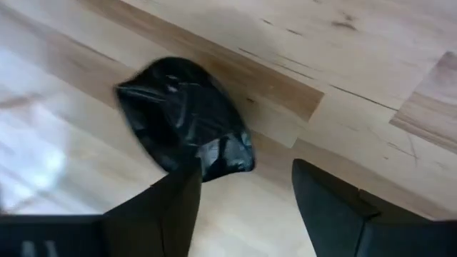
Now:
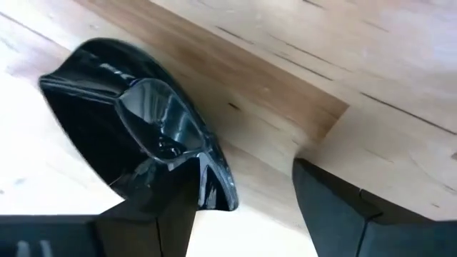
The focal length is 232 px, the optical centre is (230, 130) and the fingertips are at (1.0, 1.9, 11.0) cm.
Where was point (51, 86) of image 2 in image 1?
[124, 91]
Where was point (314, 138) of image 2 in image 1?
[303, 118]
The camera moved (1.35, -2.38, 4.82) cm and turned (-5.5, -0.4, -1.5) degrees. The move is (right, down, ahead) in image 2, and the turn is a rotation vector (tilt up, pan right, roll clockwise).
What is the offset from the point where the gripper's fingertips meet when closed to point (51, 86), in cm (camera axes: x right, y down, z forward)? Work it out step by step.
Match in image 1: (124, 91)
Lens distortion: small
Without the rotation = (124, 91) rotated by (5.5, 0.4, 1.5) degrees = (125, 65)
Shift in x = 125 − 51 = 74 px
Pixels from centre = 125 − 230 = -105 px
Depth = (focal length × move right − pixels from centre × move ahead) ÷ shift = (232 × 1.35 − (-105) × 4.82) ÷ 74 = (313.2 − (-506.1)) ÷ 74 = 819.3 ÷ 74 = 11.1 cm
Right of the camera ≈ -8.7 cm
Down from the camera ≈ -2.2 cm
From the fingertips = (right, down, depth) − fingertips = (-8.7, -2.2, 11.1) − (1.0, 1.9, 11.0) = (-9.7, -4.1, 0.1) cm
Between the fingers? no
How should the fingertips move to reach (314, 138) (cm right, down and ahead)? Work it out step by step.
Match in image 1: (303, 118)
Lens distortion: small
Without the rotation = (303, 118) rotated by (5.5, 0.4, 1.5) degrees = (306, 97)
Shift in y = 97 − 138 = -41 px
Pixels from centre = 97 − 130 = -33 px
Depth = (focal length × move down − pixels from centre × move ahead) ÷ shift = (232 × (-2.38) − (-33) × 4.82) ÷ (-41) = (-552.16 − (-159.06)) ÷ (-41) = -393.1 ÷ (-41) = 9.6 cm
Right of the camera = (x − centre x) × depth ÷ focal length = (314 − 230) × 9.6 ÷ 232 = 3.5 cm
Down from the camera = (y − centre y) × depth ÷ focal length = (138 − 130) × 9.6 ÷ 232 = 0.3 cm
From the fingertips = (right, down, depth) − fingertips = (3.5, 0.3, 9.6) − (1.0, 1.9, 11.0) = (2.5, -1.6, -1.4) cm
Between the fingers? no
